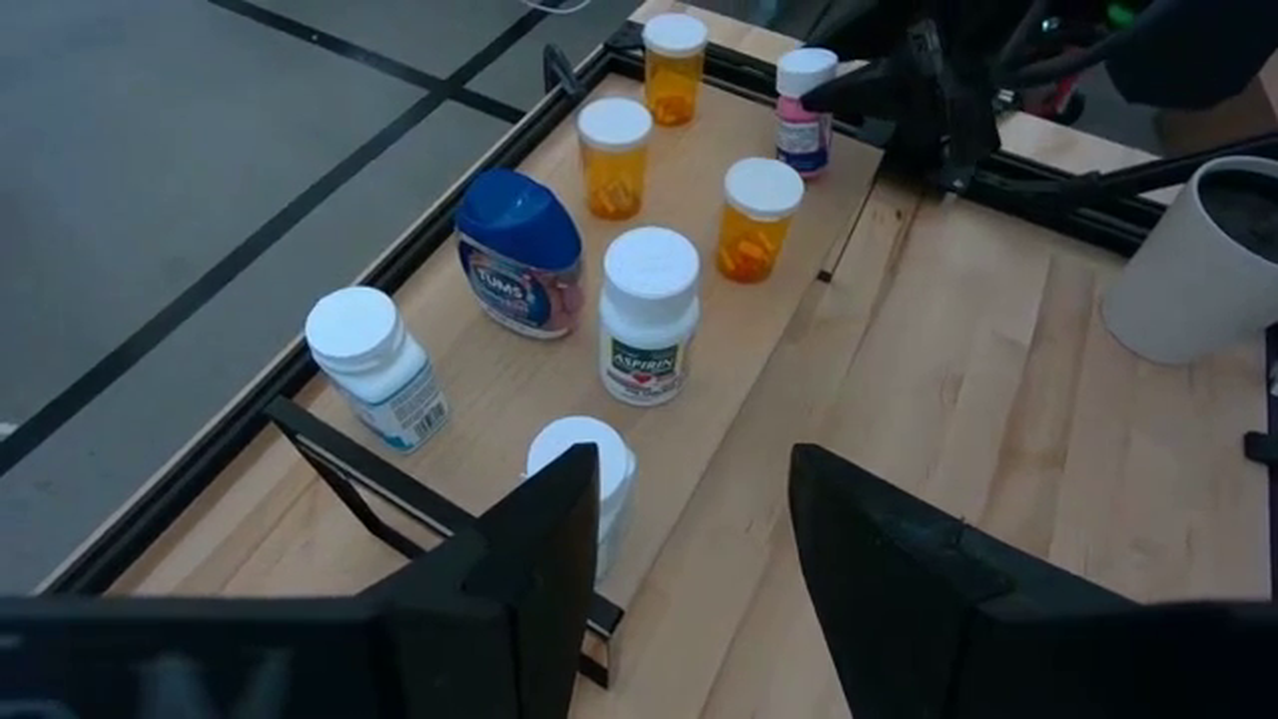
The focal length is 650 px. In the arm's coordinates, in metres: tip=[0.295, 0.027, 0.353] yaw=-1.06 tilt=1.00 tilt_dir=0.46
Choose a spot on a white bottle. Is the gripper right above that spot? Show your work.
White bottle: at (366, 350)
Going straight down, the gripper lands: below the image
Gap right in the image ≈ -0.120 m
Gap up in the image ≈ 0.120 m
Image right, in the arm's axes = (cos(yaw), sin(yaw)) = (cos(-1.06), sin(-1.06)) = (0.489, -0.872)
Image up, in the arm's axes = (-sin(yaw), cos(yaw)) = (0.872, 0.489)
Move = gap right * image right + gap up * image up = -0.120 * (0.489, -0.872) + 0.120 * (0.872, 0.489) = (0.046, 0.163) m
Target = tip + move = (0.295, 0.027) + (0.046, 0.163) = (0.341, 0.190) m
Length of the move = sqrt(0.046^2 + 0.163^2) = 0.169 m
Lined up (within 0.02 m)? 0.169 >= 0.02, so no
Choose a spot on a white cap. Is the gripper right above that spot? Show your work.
White cap: at (761, 182)
Going straight down, the gripper lands: below the image
Gap right in the image ≈ 0.066 m
Gap up in the image ≈ 0.252 m
Image right, in the arm's axes = (cos(yaw), sin(yaw)) = (cos(-1.06), sin(-1.06)) = (0.489, -0.872)
Image up, in the arm's axes = (-sin(yaw), cos(yaw)) = (0.872, 0.489)
Move = gap right * image right + gap up * image up = 0.066 * (0.489, -0.872) + 0.252 * (0.872, 0.489) = (0.252, 0.066) m
Target = tip + move = (0.295, 0.027) + (0.252, 0.066) = (0.547, 0.093) m
Length of the move = sqrt(0.252^2 + 0.066^2) = 0.260 m
Lined up (within 0.02 m)? 0.260 >= 0.02, so no
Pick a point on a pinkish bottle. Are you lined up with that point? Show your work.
Pinkish bottle: at (809, 62)
Going straight down, the gripper lands: below the image
Gap right in the image ≈ 0.103 m
Gap up in the image ≈ 0.351 m
Image right, in the arm's axes = (cos(yaw), sin(yaw)) = (cos(-1.06), sin(-1.06)) = (0.489, -0.872)
Image up, in the arm's axes = (-sin(yaw), cos(yaw)) = (0.872, 0.489)
Move = gap right * image right + gap up * image up = 0.103 * (0.489, -0.872) + 0.351 * (0.872, 0.489) = (0.356, 0.082) m
Target = tip + move = (0.295, 0.027) + (0.356, 0.082) = (0.651, 0.109) m
Length of the move = sqrt(0.356^2 + 0.082^2) = 0.365 m
Lined up (within 0.02 m)? 0.365 >= 0.02, so no
